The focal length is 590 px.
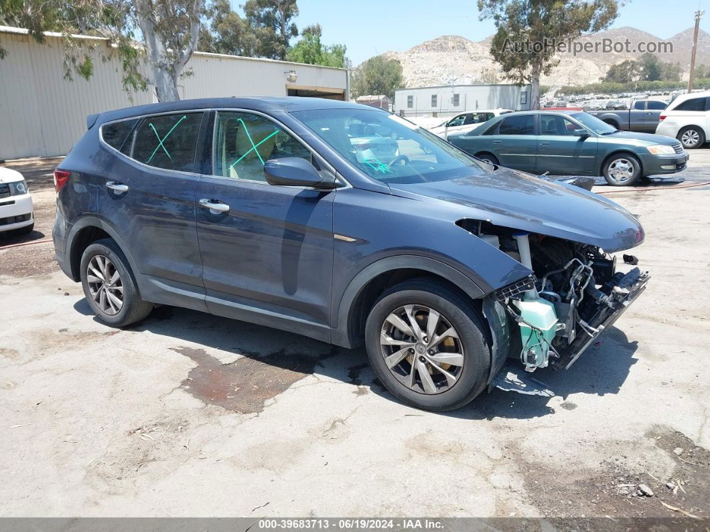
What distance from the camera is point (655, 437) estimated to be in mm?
3244

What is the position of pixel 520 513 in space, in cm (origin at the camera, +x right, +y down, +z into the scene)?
(75, 113, 268)

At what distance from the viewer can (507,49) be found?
37.4 metres

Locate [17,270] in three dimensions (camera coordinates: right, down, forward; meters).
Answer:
(-4.04, 0.05, 7.07)

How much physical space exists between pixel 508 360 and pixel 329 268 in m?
1.29

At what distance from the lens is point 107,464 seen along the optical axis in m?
3.18

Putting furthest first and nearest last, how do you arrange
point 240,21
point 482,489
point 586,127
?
point 240,21 > point 586,127 > point 482,489

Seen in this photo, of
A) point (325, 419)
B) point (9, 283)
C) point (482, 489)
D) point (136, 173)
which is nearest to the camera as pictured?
point (482, 489)

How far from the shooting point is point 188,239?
4316 mm

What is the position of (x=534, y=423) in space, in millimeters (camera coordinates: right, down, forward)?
(1049, 918, 3443)

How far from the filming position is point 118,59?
2378 cm

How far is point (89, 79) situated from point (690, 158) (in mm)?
21531

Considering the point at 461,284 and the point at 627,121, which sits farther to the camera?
the point at 627,121

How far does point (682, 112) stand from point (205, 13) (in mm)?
16829

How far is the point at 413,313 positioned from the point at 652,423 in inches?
58.8

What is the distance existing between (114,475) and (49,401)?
111 centimetres

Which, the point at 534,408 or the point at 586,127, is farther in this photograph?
the point at 586,127

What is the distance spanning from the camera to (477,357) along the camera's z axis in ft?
10.7

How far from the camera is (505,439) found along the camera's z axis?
10.8ft

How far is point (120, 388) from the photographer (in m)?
4.02

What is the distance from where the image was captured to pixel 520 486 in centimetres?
287

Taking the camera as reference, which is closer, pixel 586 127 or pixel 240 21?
pixel 586 127

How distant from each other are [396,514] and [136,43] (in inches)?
834
